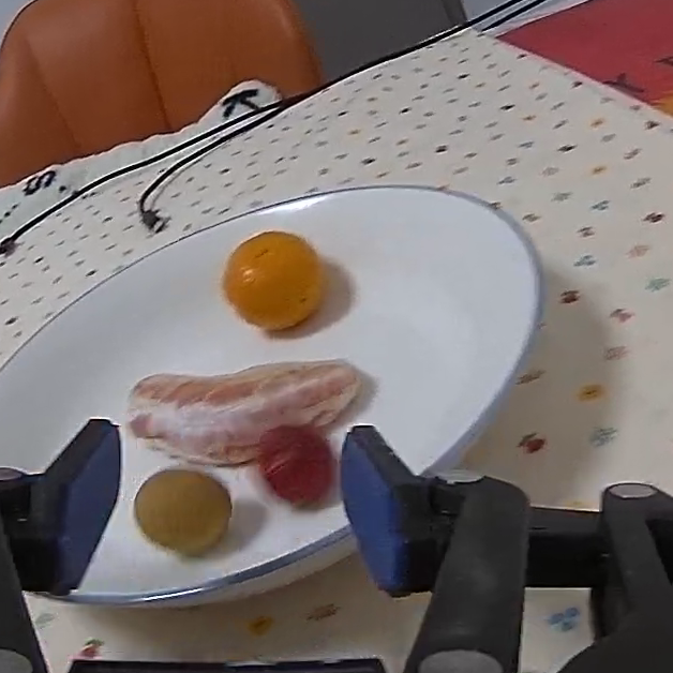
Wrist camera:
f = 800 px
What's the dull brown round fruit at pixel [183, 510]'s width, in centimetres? 3 cm
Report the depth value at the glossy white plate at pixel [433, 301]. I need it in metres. 0.27 m
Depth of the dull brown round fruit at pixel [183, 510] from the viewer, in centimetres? 22 cm
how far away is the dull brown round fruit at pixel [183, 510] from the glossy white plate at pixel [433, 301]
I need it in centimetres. 11 cm
